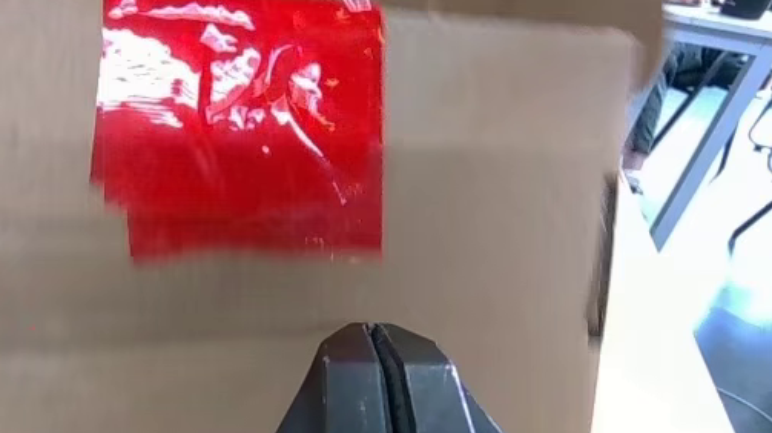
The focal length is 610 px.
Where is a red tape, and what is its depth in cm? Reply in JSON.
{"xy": [240, 120], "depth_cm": 8.9}
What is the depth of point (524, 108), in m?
0.109
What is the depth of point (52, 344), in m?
0.101
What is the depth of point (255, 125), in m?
0.090
